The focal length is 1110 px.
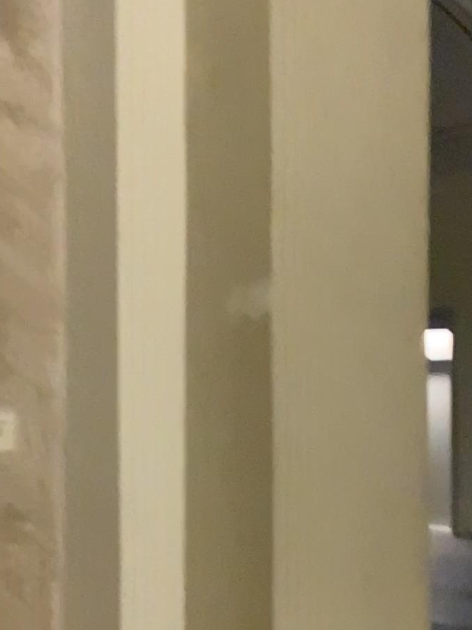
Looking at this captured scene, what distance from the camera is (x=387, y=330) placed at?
7.68ft

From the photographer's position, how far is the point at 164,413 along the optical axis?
2100mm

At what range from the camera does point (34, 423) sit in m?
2.07

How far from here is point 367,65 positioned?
2.32 meters

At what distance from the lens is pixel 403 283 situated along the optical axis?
2393 mm

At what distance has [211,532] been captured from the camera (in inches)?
81.7

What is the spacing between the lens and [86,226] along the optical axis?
2.08 m

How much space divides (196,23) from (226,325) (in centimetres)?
59

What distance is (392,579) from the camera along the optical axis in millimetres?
2317

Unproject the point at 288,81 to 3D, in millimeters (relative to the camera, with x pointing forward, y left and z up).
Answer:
(2108, -98, 433)

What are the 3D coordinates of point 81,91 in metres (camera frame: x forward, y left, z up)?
(2.11, 0.29, 0.42)

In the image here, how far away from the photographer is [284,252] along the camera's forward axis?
2067 millimetres

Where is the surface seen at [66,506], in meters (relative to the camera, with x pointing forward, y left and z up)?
(2.06, 0.32, -0.36)
